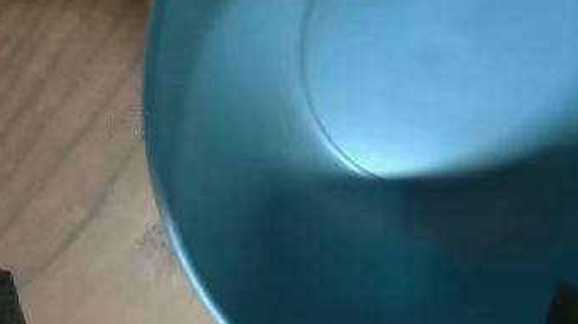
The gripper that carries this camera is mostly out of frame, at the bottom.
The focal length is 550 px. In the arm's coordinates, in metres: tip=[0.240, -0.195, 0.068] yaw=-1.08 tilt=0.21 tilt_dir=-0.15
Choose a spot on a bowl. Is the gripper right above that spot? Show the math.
Bowl: at (484, 71)
Spot straight below the gripper: (251, 213)
Offset right in the image ≈ 0.075 m
Offset up in the image ≈ 0.029 m
Image right, in the arm's axes = (cos(yaw), sin(yaw)) = (cos(-1.08), sin(-1.08)) = (0.471, -0.882)
Image up, in the arm's axes = (-sin(yaw), cos(yaw)) = (0.882, 0.471)
Move = offset right × image right + offset up × image up = 0.075 × (0.471, -0.882) + 0.029 × (0.882, 0.471) = (0.061, -0.052) m
Goal = tip + move = (0.240, -0.195) + (0.061, -0.052) = (0.301, -0.247) m
Distance to move = √(0.061² + (-0.052)²) = 0.080 m
Lined up (within 0.02 m)? 0.080 ≥ 0.02, so no
